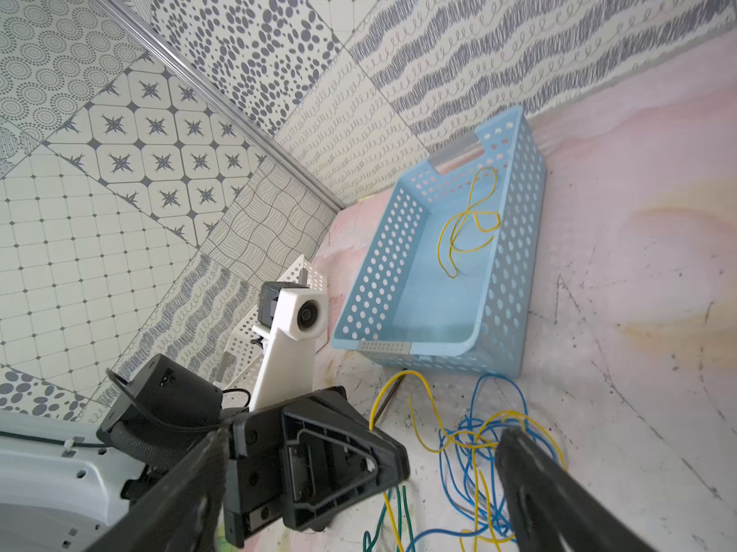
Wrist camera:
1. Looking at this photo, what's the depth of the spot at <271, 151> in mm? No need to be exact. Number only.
854
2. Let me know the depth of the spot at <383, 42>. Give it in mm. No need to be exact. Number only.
502
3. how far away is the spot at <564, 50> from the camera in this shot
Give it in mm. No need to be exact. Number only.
413
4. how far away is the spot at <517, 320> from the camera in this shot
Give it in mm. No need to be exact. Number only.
287
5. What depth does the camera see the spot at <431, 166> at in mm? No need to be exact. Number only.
468
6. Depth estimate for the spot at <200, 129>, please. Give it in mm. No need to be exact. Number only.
765
